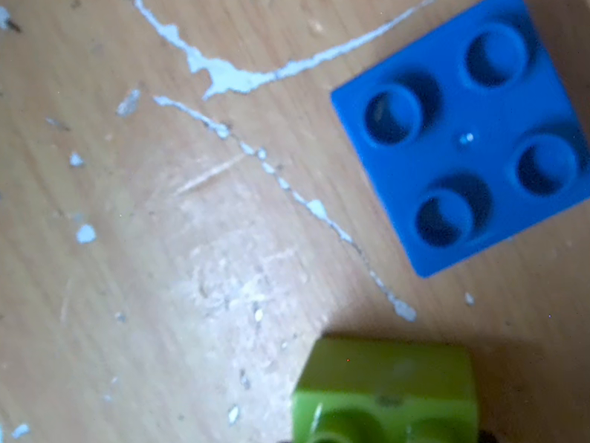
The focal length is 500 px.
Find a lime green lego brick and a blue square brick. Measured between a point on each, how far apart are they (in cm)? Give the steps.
Lime green lego brick: at (384, 398), depth ≈ 8.3 cm
Blue square brick: at (458, 116), depth ≈ 7.3 cm
Offset across the image ≈ 4.4 cm
Depth offset = 8.3 - 7.3 = 1.0 cm
Total distance = √(offset across the image² + depth offset²) = √(4.4² + 1.0²) = 4.5 cm
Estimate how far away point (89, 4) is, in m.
0.099
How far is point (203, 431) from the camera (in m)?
0.110
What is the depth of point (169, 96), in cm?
9.9
